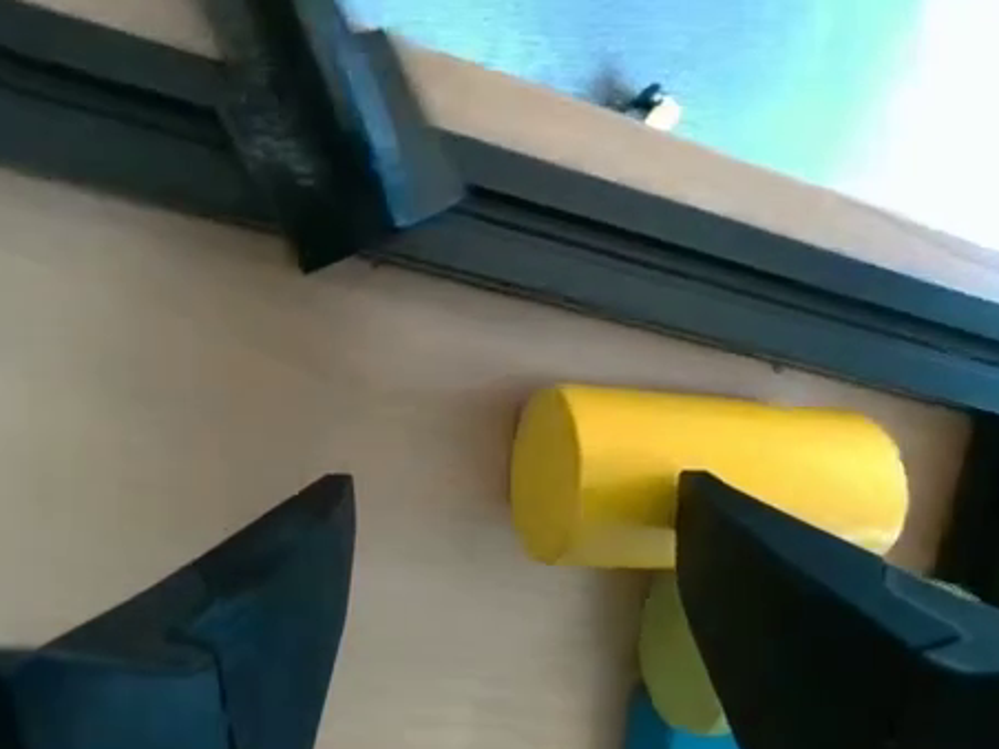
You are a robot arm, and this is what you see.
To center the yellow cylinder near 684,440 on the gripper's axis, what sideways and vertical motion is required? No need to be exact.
right 27 mm / up 11 mm
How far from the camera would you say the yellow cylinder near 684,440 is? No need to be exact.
about 109 mm
